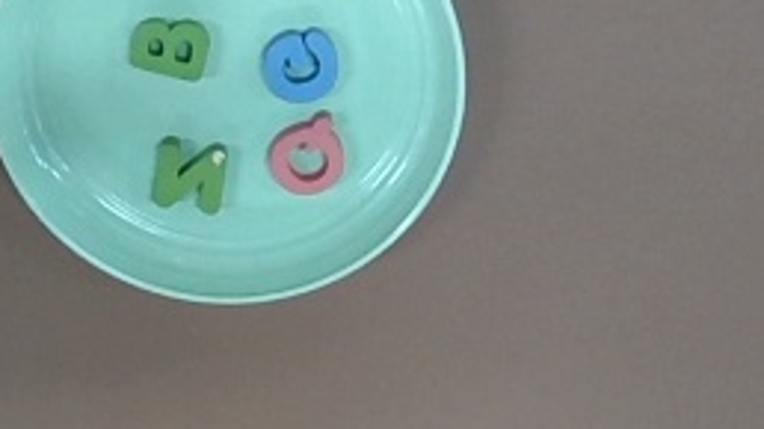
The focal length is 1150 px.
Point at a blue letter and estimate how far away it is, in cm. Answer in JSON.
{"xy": [300, 60], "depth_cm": 48.5}
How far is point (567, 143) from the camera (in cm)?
50.7
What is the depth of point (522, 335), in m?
0.546
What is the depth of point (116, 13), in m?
0.481
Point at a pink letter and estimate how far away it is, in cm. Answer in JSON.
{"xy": [306, 158], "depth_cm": 50.4}
